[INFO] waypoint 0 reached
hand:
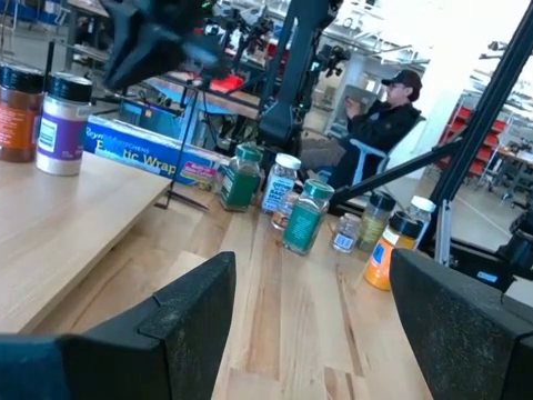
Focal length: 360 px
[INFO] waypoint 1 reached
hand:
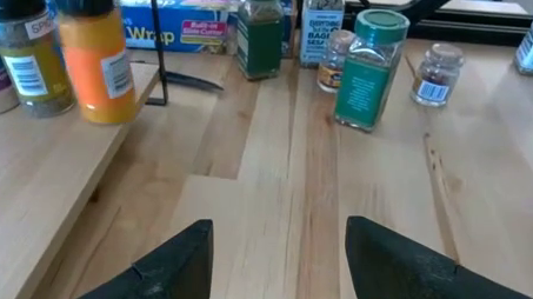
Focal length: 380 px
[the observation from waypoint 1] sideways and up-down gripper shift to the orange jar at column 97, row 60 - Left: 11.8 cm / up: 3.4 cm.
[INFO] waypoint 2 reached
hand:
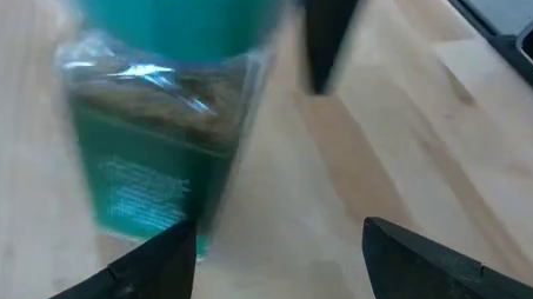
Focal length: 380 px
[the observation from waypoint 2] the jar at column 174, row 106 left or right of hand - Left.
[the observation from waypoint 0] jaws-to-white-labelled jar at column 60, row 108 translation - Left: 24.7 cm / up: 2.0 cm / forward: 30.4 cm.
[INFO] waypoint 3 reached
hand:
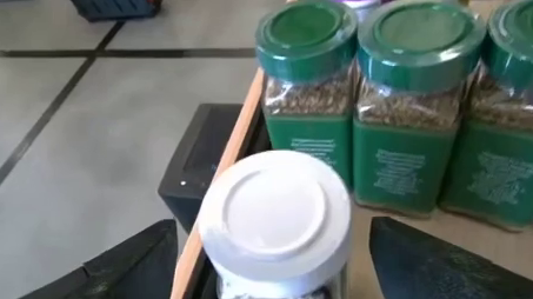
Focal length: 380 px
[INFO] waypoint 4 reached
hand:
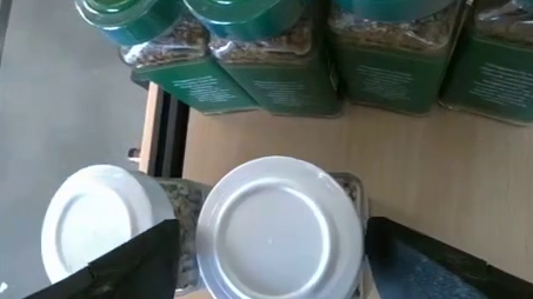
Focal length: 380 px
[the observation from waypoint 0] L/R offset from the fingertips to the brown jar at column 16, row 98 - Left: 29.2 cm.
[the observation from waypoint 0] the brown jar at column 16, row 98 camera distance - 38.5 cm.
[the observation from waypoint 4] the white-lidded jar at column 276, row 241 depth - 9.4 cm.
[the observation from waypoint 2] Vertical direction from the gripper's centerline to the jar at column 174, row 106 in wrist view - Up.
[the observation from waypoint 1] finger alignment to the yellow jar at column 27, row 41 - Left: 16.9 cm / up: 4.8 cm.
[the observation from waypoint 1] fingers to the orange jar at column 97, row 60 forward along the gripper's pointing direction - 19.7 cm.
